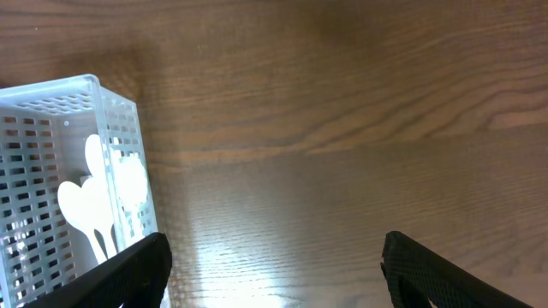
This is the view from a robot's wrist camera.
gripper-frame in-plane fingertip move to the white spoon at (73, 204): 24 centimetres left; 12 centimetres down
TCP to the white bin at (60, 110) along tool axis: 24 centimetres
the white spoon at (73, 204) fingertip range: 33 centimetres
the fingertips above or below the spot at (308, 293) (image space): above
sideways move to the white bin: 25 centimetres left
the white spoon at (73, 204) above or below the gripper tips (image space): above
